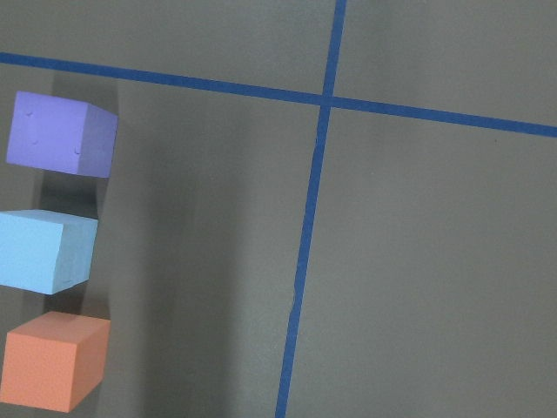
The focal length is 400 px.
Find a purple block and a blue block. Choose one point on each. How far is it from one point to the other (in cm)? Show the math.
Purple block: at (60, 134), depth ≈ 32.8 cm
Blue block: at (46, 250), depth ≈ 32.7 cm
Gap across the image ≈ 9.5 cm
Depth gap = 32.8 − 32.7 = 0.1 cm
Distance = √(gap across the image² + depth gap²) = √(9.5² + 0.1²) = 9.5 cm
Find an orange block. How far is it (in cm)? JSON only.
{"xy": [53, 360], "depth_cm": 33.2}
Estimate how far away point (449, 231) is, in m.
0.383
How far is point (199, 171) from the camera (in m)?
0.387
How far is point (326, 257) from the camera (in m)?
0.387
